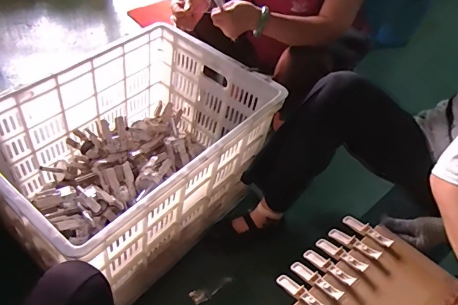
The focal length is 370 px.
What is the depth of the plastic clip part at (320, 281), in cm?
67.2
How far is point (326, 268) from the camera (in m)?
0.683
